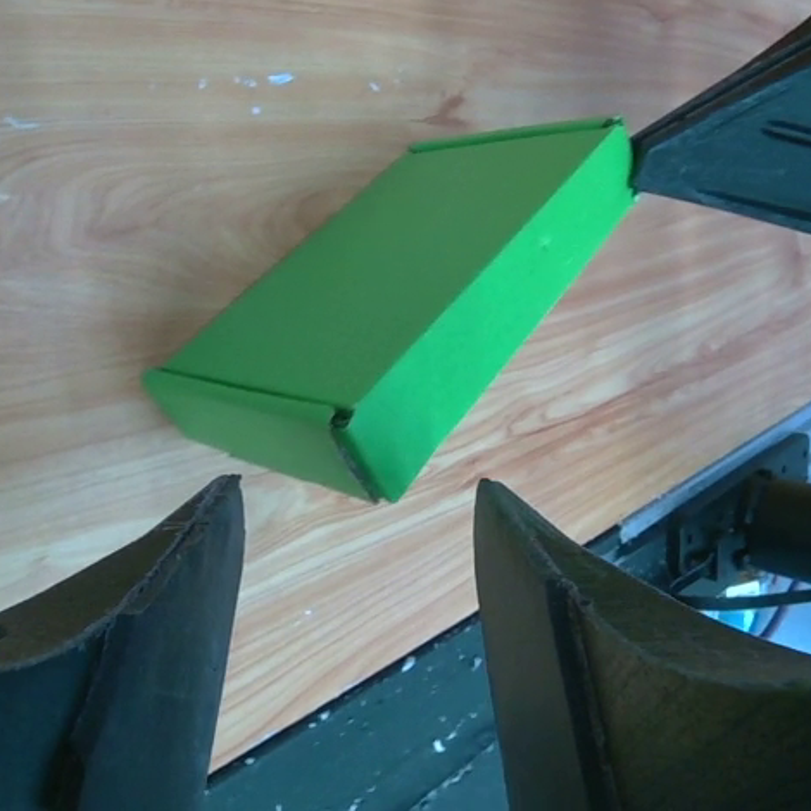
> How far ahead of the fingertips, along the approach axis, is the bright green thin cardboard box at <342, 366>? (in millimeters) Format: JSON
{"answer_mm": 31}
